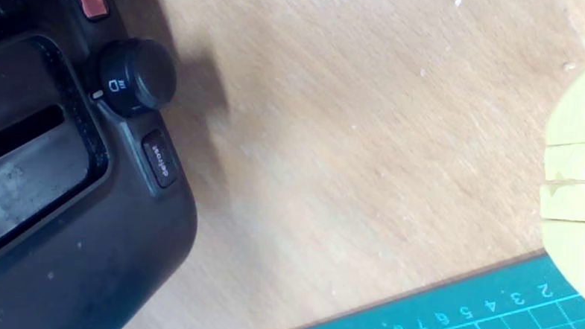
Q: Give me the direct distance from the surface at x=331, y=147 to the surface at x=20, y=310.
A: Estimated: 17.6 cm.
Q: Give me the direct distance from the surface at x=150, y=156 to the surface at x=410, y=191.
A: Estimated: 13.8 cm.
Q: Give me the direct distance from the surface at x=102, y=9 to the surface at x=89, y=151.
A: Estimated: 7.4 cm.
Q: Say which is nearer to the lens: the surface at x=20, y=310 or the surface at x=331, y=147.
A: Pretty sure it's the surface at x=20, y=310.
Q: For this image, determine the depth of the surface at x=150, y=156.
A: 28.5 cm or so.
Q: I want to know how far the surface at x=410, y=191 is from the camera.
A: The surface at x=410, y=191 sits about 30.2 cm away.
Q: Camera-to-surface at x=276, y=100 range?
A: The depth is 31.1 cm.
